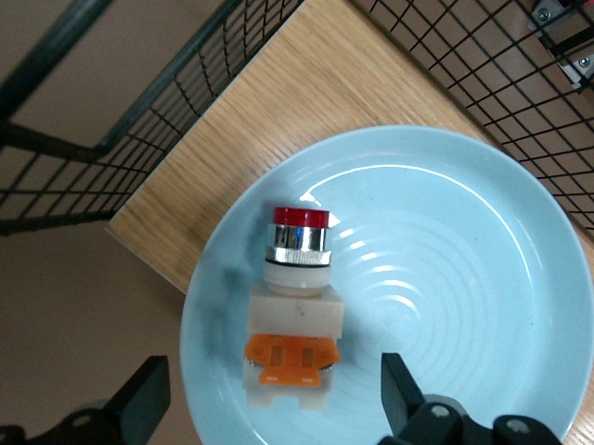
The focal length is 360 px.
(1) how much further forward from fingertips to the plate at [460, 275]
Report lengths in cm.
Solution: 1.1 centimetres
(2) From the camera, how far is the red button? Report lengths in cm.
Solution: 14.1 centimetres
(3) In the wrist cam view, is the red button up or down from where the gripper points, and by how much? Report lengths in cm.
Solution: Up: 6.8 centimetres
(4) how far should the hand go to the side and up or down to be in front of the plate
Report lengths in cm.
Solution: Right: 8.7 centimetres, then up: 3.8 centimetres
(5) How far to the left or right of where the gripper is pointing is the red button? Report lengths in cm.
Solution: Right: 0.5 centimetres
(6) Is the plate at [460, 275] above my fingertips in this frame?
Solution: Yes
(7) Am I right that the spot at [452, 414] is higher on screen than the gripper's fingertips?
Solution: No
